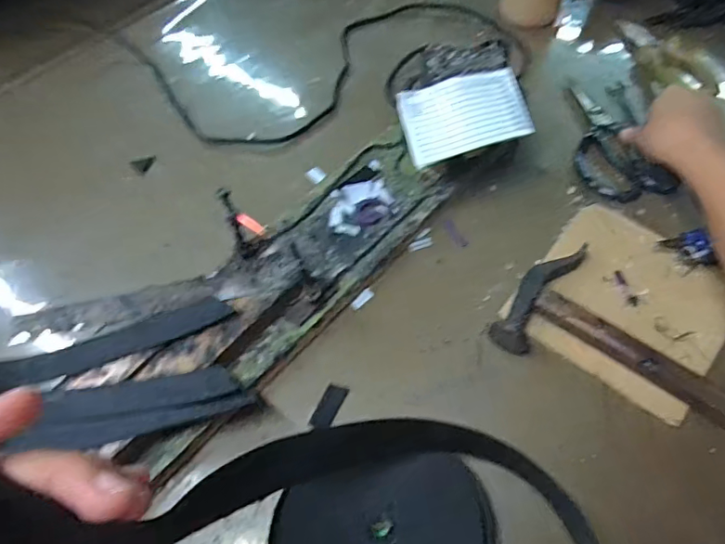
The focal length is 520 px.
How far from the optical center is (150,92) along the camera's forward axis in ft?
2.140

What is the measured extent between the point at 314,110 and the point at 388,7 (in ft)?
0.887

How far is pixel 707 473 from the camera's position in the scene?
0.350m

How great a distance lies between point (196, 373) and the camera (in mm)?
387

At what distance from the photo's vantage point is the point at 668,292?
0.432m

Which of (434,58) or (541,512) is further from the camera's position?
(434,58)

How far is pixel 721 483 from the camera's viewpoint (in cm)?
34.7

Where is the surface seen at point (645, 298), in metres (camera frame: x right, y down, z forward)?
(0.241, 0.022, 0.432)

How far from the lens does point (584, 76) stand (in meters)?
0.598

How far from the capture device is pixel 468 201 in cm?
50.8

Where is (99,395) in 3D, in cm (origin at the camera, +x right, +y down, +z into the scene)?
(-18.3, 8.6, 37.9)

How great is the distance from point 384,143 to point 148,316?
28.2 centimetres

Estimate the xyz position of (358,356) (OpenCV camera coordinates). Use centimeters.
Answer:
(-0.3, 6.8, 42.3)

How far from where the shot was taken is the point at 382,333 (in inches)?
17.13

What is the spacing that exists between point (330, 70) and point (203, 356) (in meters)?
0.406

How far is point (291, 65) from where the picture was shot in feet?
2.153

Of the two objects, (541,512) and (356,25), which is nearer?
(541,512)

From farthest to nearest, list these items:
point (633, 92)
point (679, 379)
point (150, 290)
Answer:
point (633, 92) → point (150, 290) → point (679, 379)

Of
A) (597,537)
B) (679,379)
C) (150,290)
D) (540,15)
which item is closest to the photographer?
(597,537)

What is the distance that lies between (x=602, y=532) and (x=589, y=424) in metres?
0.072

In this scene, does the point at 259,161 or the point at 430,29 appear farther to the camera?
the point at 430,29

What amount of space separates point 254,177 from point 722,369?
0.456 meters

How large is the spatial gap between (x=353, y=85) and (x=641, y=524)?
0.523 metres
